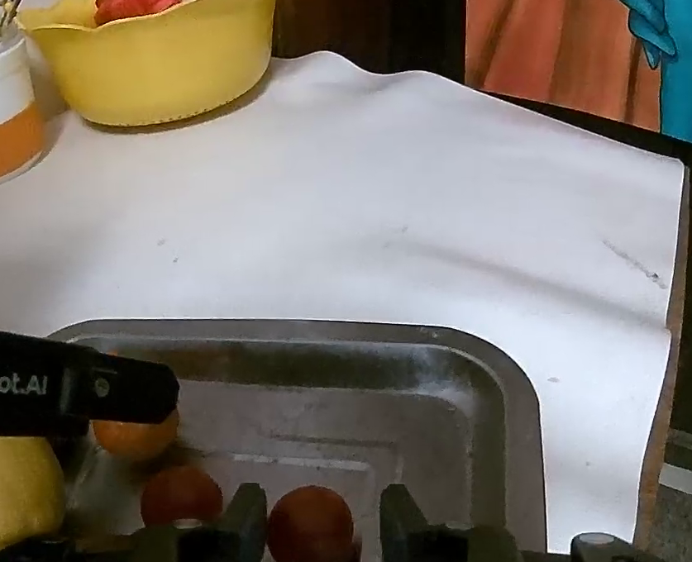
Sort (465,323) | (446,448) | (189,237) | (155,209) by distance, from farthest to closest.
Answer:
1. (155,209)
2. (189,237)
3. (465,323)
4. (446,448)

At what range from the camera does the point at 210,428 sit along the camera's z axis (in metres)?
0.211

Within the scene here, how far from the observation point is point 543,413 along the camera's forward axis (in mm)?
216

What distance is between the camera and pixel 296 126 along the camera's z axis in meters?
0.430

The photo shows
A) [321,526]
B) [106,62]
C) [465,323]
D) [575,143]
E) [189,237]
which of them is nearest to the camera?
[321,526]

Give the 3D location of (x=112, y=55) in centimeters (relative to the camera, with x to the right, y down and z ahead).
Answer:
(-15.2, -15.3, 37.2)

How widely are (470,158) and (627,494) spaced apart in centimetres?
25.4

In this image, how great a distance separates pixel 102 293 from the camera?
28.7 centimetres

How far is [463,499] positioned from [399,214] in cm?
18.7

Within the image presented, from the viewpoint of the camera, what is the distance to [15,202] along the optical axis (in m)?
0.371

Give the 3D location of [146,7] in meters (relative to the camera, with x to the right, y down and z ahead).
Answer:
(-0.133, -0.192, 0.381)

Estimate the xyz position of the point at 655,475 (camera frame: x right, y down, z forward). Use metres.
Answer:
(0.114, 0.068, 0.197)

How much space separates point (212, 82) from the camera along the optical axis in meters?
0.419

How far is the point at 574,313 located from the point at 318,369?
0.115 meters

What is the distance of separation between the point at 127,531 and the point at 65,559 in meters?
0.115

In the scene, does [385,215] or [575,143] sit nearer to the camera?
[385,215]

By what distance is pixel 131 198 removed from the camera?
361 mm

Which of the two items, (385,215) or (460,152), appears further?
(460,152)

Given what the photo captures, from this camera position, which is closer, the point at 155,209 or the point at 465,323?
the point at 465,323

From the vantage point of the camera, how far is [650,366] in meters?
0.224

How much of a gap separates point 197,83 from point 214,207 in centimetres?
12.2

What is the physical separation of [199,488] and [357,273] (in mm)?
151

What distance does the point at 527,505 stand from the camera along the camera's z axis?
0.525ft
